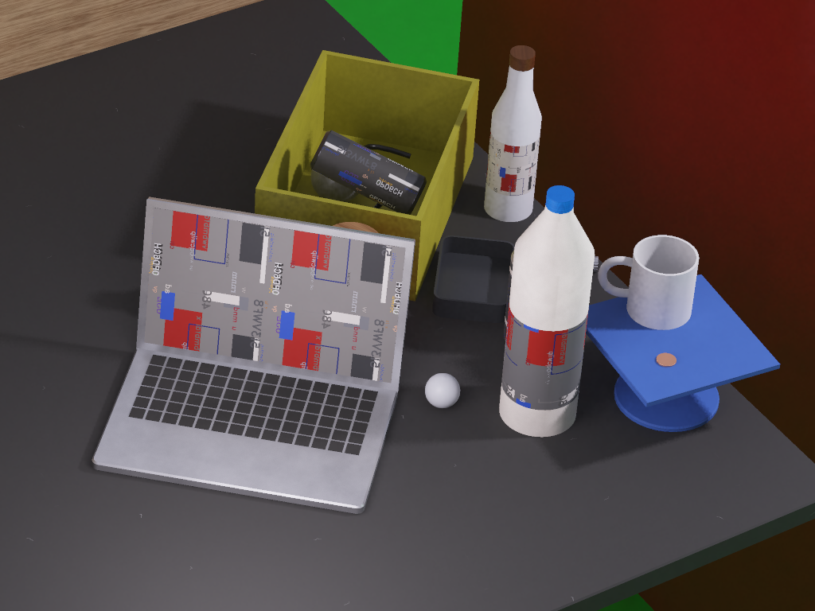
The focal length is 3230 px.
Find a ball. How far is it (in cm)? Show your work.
Pixel: (442, 391)
Edge pixels: (425, 390), (459, 390)
Size in pixels = 459 − 425 = 34 px
Real size ≈ 3.9 cm
Distance = focal length × real size / size in pixels = 3230 × 3.9 / 34 = 370.5 cm
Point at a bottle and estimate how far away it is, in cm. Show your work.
Pixel: (514, 142)
Edge pixels: (490, 131), (538, 135)
Size in pixels = √((538 − 490)² + (135 − 131)²) = 48 px
Real size ≈ 5.8 cm
Distance = focal length × real size / size in pixels = 3230 × 5.8 / 48 = 390.3 cm
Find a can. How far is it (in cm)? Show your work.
Pixel: (368, 173)
Edge pixels: (318, 148), (419, 198)
Size in pixels = √((419 − 318)² + (198 − 148)²) = 113 px
Real size ≈ 13.4 cm
Distance = focal length × real size / size in pixels = 3230 × 13.4 / 113 = 383.0 cm
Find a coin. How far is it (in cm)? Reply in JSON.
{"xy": [666, 359], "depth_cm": 361.6}
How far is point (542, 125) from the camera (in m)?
4.46
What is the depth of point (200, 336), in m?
3.69
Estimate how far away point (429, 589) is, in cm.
344.5
